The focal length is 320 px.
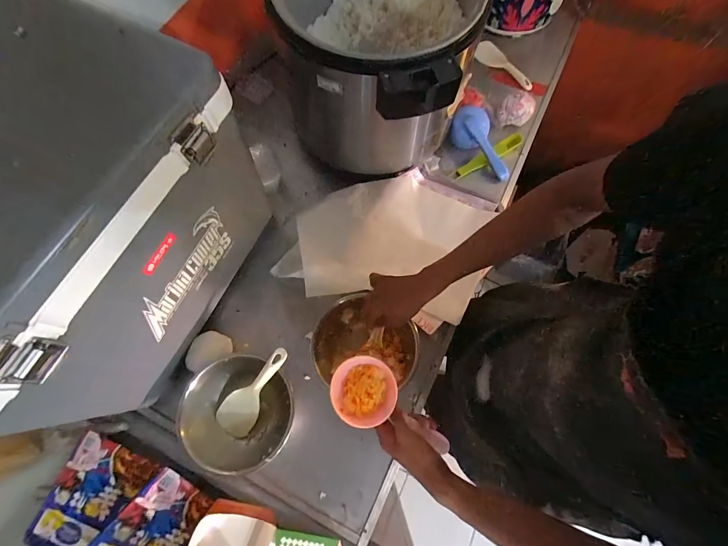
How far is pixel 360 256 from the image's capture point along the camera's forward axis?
676 millimetres

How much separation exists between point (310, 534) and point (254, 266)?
0.503m

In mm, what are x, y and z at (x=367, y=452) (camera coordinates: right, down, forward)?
(7, 329, 596)

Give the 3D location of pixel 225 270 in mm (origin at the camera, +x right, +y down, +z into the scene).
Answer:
(-290, -6, 682)

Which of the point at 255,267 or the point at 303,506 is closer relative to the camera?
the point at 303,506

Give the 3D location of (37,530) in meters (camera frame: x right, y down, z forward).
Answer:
(-0.517, 0.408, 0.514)

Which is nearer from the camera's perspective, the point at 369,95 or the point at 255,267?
the point at 369,95

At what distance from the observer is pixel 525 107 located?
30.75 inches

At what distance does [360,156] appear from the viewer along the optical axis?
0.682 meters

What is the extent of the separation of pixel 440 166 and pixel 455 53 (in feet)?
0.978

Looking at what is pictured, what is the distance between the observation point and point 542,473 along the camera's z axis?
1.435 ft

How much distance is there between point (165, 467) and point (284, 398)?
0.209 metres

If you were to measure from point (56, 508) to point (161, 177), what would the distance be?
57.3 cm

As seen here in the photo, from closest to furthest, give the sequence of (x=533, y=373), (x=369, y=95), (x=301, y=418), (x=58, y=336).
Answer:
(x=58, y=336)
(x=533, y=373)
(x=369, y=95)
(x=301, y=418)

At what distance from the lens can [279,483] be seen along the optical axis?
571 millimetres

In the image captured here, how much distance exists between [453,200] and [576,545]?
61.3 cm

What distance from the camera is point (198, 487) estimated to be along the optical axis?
0.546 meters

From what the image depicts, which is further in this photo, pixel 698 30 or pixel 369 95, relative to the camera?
pixel 698 30

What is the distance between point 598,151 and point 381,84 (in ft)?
3.094

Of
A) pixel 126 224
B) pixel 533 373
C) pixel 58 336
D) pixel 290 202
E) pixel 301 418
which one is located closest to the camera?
pixel 58 336

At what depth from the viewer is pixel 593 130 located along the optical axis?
101.0 cm

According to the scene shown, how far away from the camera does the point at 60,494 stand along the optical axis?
0.535m

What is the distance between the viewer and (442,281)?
52.9 centimetres
